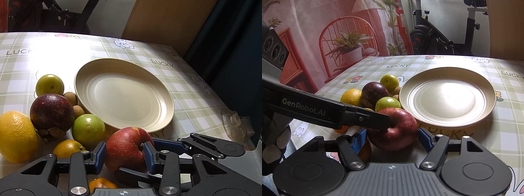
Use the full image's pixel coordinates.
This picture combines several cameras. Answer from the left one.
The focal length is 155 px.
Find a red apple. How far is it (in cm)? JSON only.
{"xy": [125, 147], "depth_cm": 15.2}
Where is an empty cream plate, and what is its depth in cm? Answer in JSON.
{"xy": [168, 110], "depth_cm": 29.8}
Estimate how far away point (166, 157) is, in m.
0.099
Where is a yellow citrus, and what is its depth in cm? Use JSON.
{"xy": [15, 136], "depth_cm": 13.1}
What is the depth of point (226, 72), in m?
0.492
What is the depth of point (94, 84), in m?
0.292
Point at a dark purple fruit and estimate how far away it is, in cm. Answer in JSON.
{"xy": [52, 112], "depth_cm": 16.3}
